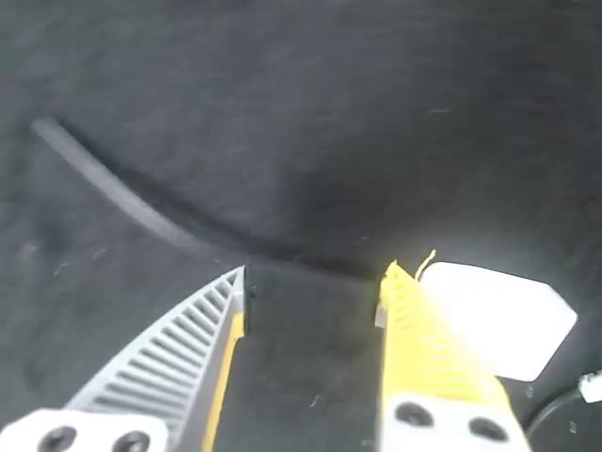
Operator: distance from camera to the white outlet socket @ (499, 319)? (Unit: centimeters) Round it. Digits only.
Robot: 16
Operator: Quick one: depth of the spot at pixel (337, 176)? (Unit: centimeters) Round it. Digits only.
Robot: 14
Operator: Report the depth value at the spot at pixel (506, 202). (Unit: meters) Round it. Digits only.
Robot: 0.14
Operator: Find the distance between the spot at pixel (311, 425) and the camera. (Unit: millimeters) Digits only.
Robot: 188
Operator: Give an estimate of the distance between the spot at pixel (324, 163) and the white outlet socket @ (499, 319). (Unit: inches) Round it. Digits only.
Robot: 3
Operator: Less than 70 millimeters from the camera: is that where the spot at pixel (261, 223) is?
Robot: no
